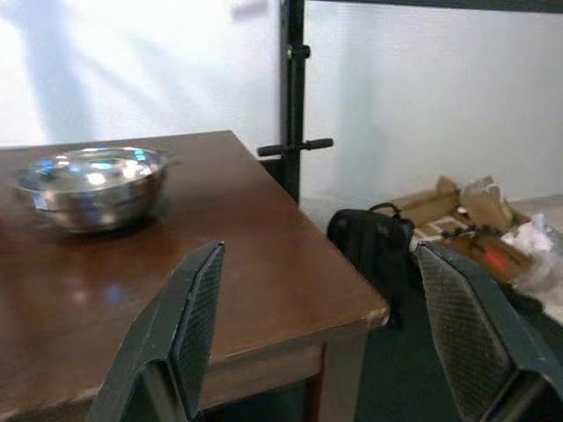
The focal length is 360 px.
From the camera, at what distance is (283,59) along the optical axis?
0.888 m

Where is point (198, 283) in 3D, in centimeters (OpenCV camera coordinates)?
(-2.0, 1.9, 8.6)

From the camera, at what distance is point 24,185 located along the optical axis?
0.363 meters

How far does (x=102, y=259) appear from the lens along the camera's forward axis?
1.131ft

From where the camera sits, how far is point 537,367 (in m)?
0.063

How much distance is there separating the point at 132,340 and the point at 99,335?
0.225m

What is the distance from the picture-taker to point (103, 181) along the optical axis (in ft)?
1.432

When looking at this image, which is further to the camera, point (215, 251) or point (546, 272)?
point (546, 272)

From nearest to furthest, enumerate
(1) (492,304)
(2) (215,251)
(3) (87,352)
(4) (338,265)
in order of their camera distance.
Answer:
1. (1) (492,304)
2. (2) (215,251)
3. (3) (87,352)
4. (4) (338,265)

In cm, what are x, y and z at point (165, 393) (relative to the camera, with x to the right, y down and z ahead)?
(-2.2, 3.6, 6.8)

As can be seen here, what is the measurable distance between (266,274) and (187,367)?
0.257 meters

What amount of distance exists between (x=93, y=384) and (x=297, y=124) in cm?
86.1

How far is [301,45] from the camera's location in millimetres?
861

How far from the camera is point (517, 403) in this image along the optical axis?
0.066 m

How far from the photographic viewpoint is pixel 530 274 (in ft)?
3.966

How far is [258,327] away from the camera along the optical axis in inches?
10.63

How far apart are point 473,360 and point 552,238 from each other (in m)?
1.479

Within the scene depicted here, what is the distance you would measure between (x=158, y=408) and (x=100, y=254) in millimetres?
325

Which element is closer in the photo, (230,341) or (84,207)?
(230,341)

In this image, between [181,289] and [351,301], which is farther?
[351,301]

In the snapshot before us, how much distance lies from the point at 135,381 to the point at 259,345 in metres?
0.202

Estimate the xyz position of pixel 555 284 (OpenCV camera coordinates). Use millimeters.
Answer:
(926, 270, 1195)

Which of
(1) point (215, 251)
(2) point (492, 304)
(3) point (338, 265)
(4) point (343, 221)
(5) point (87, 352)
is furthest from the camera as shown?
(4) point (343, 221)
